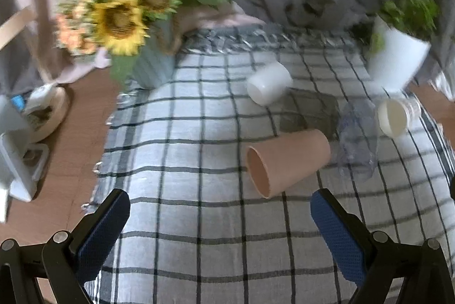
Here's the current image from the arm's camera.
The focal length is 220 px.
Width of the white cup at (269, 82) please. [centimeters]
8 centimeters
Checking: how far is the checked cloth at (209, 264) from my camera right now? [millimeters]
247 millimeters
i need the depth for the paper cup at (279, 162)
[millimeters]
258 millimeters
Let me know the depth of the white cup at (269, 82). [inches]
14 inches
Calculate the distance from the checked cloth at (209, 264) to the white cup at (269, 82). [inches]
12 inches
